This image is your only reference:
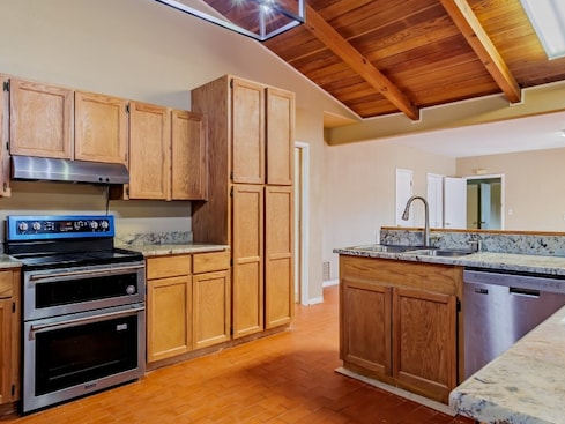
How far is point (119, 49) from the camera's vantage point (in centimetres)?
355

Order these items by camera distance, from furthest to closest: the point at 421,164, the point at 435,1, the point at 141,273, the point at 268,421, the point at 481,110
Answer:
the point at 421,164 → the point at 481,110 → the point at 435,1 → the point at 141,273 → the point at 268,421

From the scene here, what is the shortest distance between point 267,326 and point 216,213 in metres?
1.20

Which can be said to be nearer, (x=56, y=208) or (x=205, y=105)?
(x=56, y=208)

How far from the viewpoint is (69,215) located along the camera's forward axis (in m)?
3.12

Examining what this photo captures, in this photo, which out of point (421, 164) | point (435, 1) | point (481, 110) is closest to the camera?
point (435, 1)

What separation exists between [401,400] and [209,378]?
53.5 inches

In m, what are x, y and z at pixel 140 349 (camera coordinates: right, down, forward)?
(-1.05, 1.01, 2.93)

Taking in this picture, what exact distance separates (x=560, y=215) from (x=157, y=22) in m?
7.70

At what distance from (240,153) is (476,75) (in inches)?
107

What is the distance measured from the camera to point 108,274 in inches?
109

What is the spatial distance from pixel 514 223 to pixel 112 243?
311 inches

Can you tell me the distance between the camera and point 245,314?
372cm

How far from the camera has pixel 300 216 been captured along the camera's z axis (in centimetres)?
517

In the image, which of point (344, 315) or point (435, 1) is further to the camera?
point (435, 1)

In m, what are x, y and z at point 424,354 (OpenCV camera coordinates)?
(0.90, 0.90, 2.59)

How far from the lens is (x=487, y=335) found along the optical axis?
2.33m

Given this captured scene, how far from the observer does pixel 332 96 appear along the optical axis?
5500 mm

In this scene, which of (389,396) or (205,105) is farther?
(205,105)

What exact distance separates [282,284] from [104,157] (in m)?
2.02

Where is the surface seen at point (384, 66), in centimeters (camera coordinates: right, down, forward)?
(114, -163, 465)

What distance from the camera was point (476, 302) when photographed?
2.37 metres

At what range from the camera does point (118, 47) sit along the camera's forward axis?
354 cm
